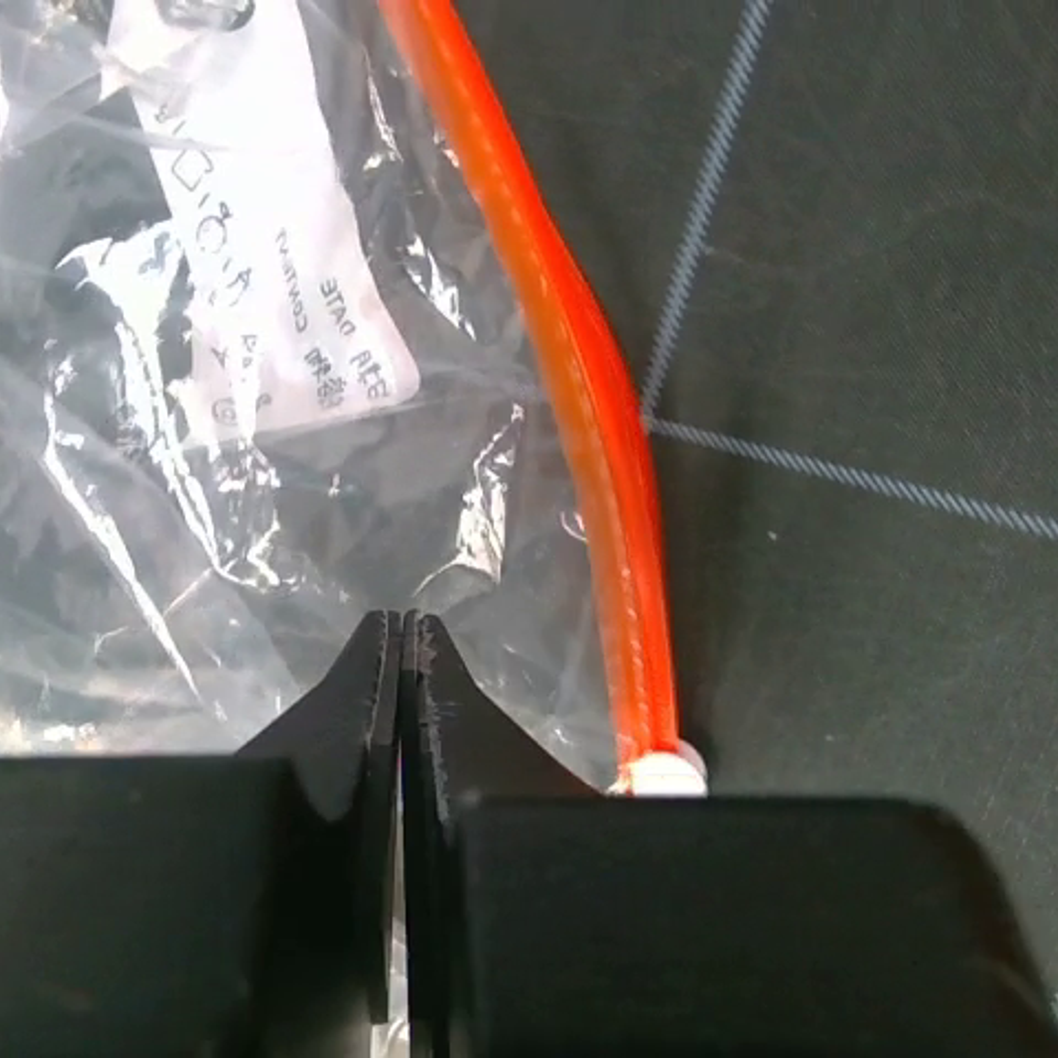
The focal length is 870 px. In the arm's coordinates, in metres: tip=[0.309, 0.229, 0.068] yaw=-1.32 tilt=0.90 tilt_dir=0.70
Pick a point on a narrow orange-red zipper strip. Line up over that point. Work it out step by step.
Narrow orange-red zipper strip: at (583, 369)
Where the gripper would land: (517, 589)
Gap right in the picture ≈ 0.018 m
Gap up in the picture ≈ 0.048 m
Picture right, in the arm's axes = (cos(yaw), sin(yaw)) = (cos(-1.32), sin(-1.32)) = (0.248, -0.969)
Picture up, in the arm's axes = (-sin(yaw), cos(yaw)) = (0.969, 0.248)
Move = gap right × picture right + gap up × picture up = 0.018 × (0.248, -0.969) + 0.048 × (0.969, 0.248) = (0.051, -0.006) m
Target = tip + move = (0.309, 0.229) + (0.051, -0.006) = (0.360, 0.223) m
Distance to move = √(0.051² + (-0.006)²) = 0.051 m
Already lined up (within 0.02 m)? 0.051 ≥ 0.02, so no
